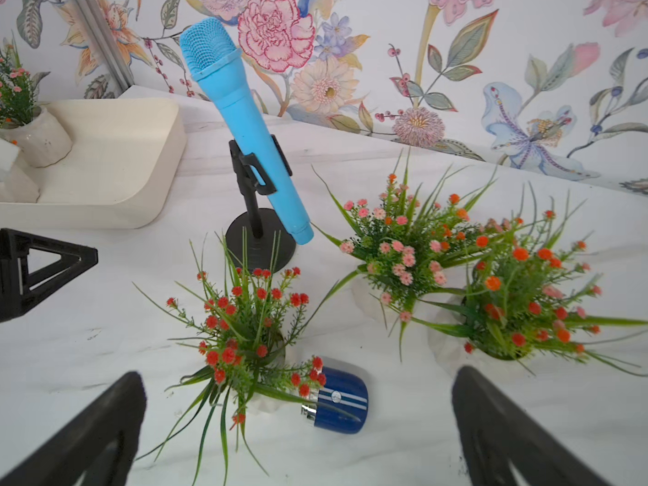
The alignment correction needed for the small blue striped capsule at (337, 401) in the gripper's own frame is four centimetres right and twenty-two centimetres down.
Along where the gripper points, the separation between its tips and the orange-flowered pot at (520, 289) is fourteen centimetres.
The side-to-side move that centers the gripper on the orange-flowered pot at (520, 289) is nineteen centimetres right.
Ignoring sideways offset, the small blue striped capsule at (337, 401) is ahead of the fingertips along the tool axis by fifteen centimetres.
